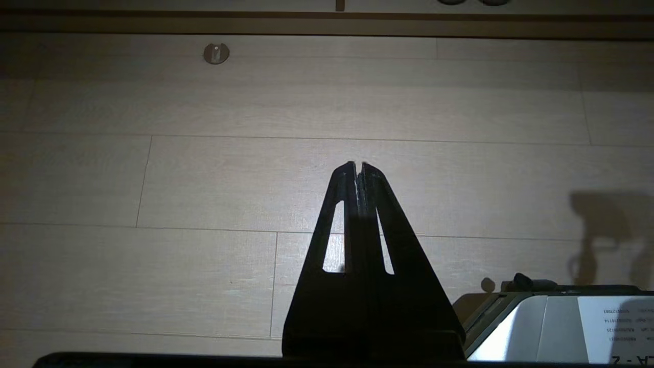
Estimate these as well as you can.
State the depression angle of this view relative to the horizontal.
Approx. 76°.
